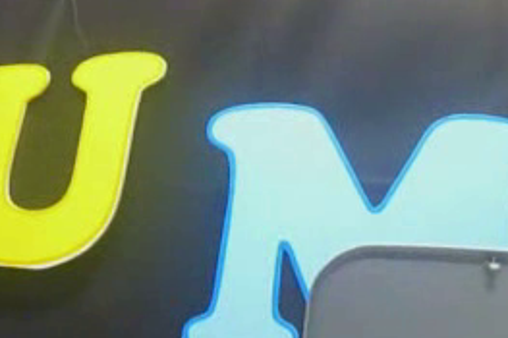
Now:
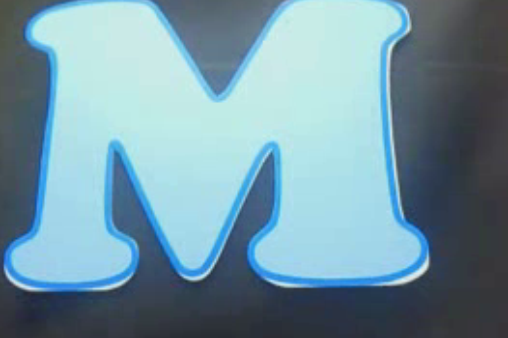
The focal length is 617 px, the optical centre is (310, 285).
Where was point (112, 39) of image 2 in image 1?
[284, 145]
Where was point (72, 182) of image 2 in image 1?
[245, 272]
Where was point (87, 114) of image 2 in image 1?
[261, 213]
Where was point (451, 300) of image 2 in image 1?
out of view
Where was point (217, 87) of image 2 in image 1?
[374, 200]
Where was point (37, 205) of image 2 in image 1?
[214, 289]
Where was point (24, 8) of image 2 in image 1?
[200, 101]
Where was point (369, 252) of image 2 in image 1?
out of view
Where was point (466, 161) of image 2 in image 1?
out of view
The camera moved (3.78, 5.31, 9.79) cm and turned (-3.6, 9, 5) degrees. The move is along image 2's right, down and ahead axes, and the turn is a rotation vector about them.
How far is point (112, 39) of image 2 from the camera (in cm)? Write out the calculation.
Match in image 1: (284, 145)
Lens distortion: too large to triangulate
Estimated depth ≈ 48.2 cm
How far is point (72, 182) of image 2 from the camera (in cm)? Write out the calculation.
Match in image 1: (245, 272)
Lens distortion: too large to triangulate
Estimated depth ≈ 47.3 cm
